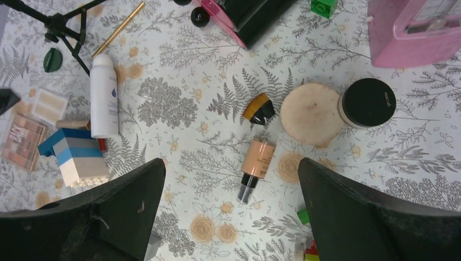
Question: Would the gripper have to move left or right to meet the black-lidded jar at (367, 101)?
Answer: Right.

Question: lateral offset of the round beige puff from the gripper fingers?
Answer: 10.8 centimetres right.

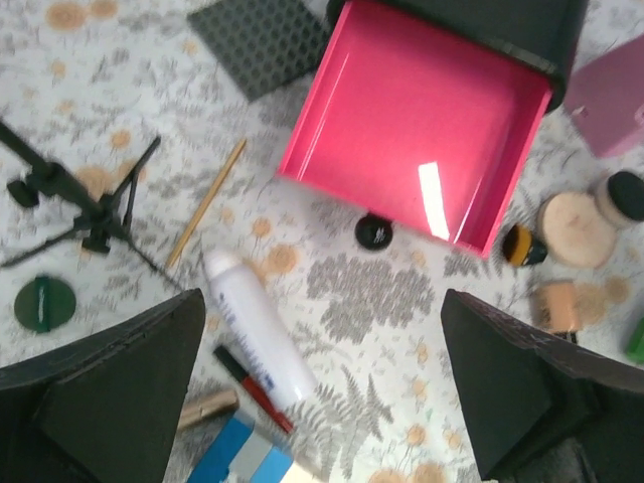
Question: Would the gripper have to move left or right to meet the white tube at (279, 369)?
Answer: Left.

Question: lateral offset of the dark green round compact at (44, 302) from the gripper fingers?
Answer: 25.2 centimetres left.

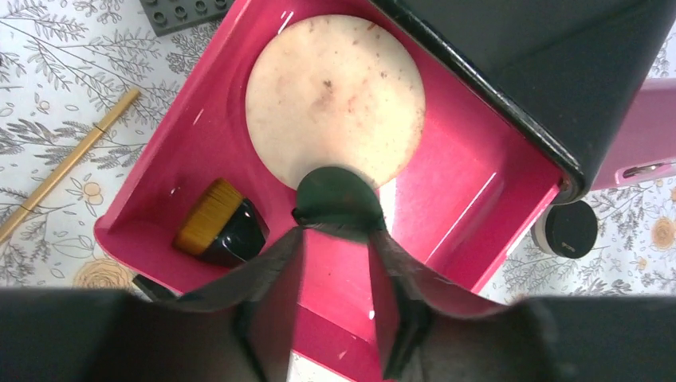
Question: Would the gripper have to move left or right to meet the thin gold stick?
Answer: Left.

